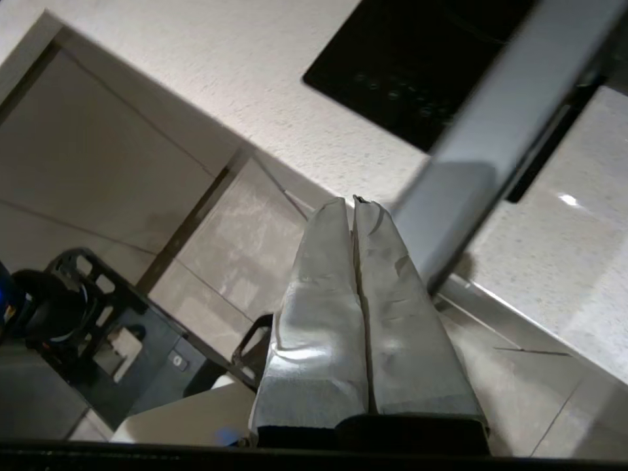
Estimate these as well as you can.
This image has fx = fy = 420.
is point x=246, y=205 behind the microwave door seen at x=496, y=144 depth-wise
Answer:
Yes
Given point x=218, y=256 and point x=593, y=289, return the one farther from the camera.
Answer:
Point x=218, y=256
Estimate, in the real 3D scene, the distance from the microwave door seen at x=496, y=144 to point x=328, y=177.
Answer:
31.7 centimetres
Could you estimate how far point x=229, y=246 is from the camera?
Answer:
133.6 centimetres
